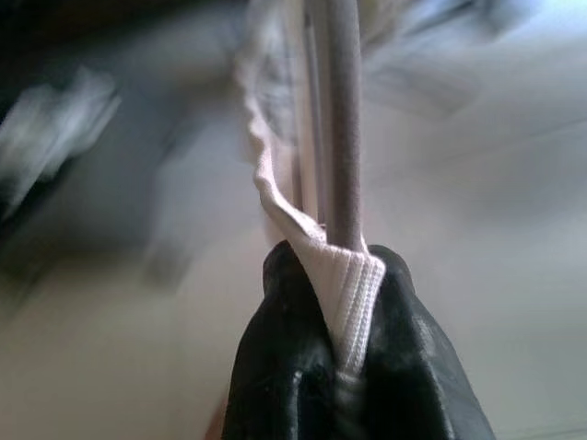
From where the picture was taken, point (133, 214) is about eight hundred fifty-one millimetres away.
The image puts point (55, 373) at a depth of eight hundred fifty-one millimetres.
The distance from the camera to point (118, 415) is seven hundred ninety millimetres.
